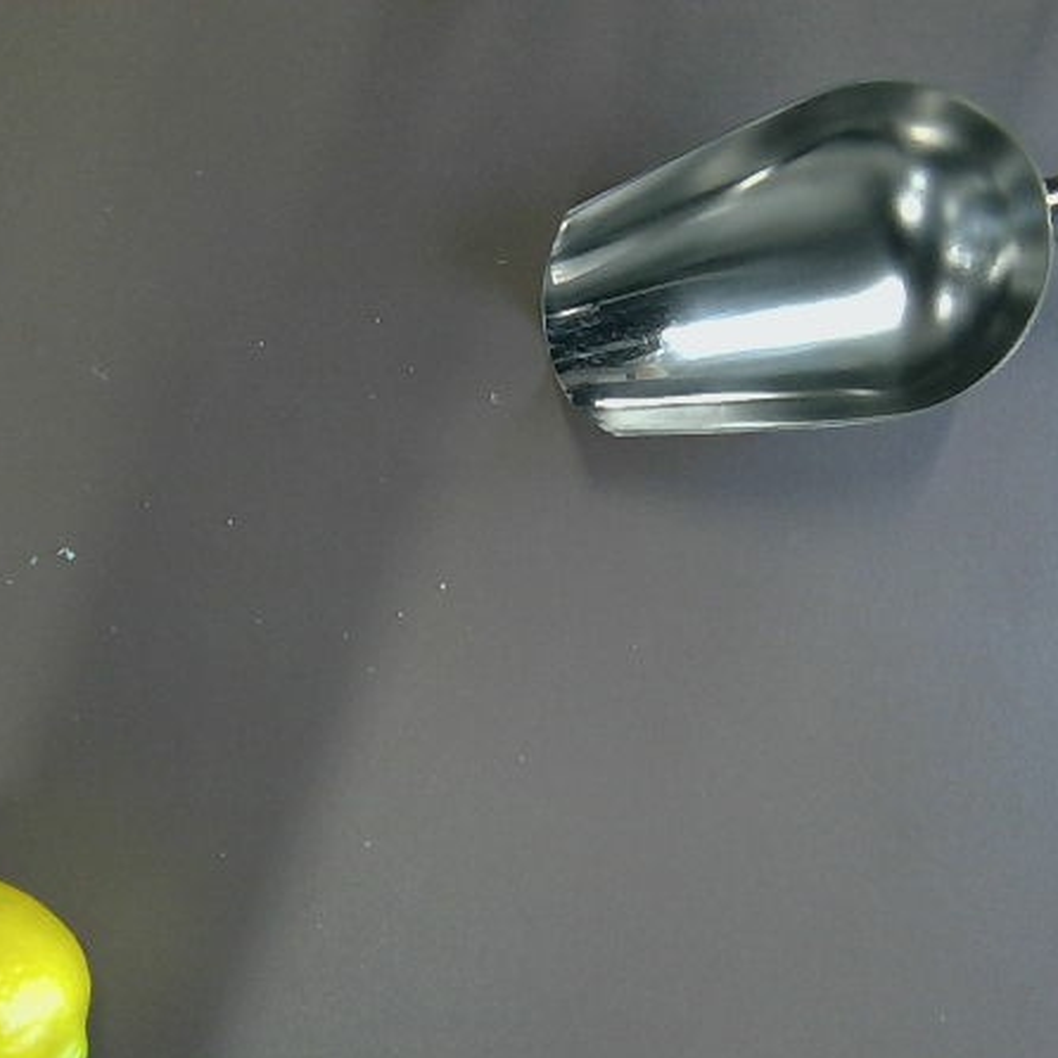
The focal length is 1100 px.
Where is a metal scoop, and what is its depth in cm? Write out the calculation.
Pixel: (795, 262)
Edges: (916, 85), (960, 393)
Apparent span = √((960 - 916)² + (393 - 85)²) = 311 px
Physical span ≈ 8.9 cm
Distance from the camera = focal length · physical span / apparent span = 1100 · 8.9 / 311 = 31.5 cm
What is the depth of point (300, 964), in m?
0.356
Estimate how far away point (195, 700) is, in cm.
35.2
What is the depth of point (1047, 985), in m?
0.366
